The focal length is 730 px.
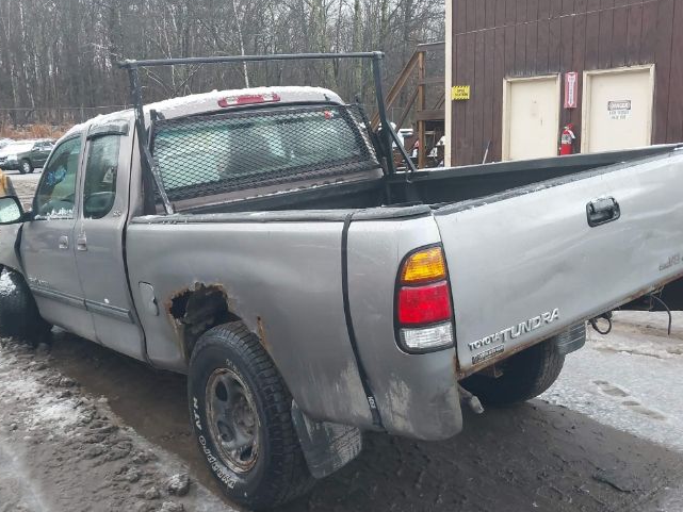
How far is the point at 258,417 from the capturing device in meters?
3.23

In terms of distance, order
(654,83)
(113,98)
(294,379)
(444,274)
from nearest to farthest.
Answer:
(444,274)
(294,379)
(654,83)
(113,98)

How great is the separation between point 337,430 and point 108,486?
140cm

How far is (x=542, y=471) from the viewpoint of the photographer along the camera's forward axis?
146 inches

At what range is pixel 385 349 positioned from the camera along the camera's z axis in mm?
2619

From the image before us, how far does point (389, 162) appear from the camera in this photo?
5.17m

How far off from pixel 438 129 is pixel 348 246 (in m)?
15.3

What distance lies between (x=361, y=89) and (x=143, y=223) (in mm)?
29416

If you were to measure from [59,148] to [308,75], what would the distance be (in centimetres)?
3285

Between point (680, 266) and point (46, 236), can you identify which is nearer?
point (680, 266)

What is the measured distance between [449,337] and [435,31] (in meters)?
36.0

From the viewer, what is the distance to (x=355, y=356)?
274 cm

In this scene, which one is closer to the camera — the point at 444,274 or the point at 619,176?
the point at 444,274

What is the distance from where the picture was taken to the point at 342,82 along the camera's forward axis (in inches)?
1375

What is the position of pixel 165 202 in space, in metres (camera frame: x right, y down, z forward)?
(-0.95, -0.29, 4.03)

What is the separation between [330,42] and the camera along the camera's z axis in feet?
125

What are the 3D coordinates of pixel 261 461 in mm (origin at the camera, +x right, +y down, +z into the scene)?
(-354, 914, 3257)

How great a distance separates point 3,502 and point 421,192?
122 inches

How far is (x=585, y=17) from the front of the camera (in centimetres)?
1109

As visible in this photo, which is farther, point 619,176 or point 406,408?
point 619,176

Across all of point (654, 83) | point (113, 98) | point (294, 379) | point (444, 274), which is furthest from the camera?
point (113, 98)

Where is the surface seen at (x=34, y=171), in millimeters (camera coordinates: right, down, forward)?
(-14471, -3965, 35213)

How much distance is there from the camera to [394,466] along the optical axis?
3.83 metres
